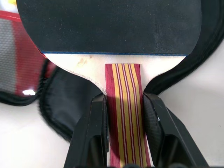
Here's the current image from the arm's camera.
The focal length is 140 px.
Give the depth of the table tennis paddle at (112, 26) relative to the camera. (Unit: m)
0.095 meters

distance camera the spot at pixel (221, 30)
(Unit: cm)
16.1 centimeters

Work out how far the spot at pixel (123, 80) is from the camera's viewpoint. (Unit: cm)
8.8 centimeters

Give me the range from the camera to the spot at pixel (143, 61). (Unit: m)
0.099 meters

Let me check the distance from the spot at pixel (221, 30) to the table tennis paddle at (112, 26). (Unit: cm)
14.7 centimeters

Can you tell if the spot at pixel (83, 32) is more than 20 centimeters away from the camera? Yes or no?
no

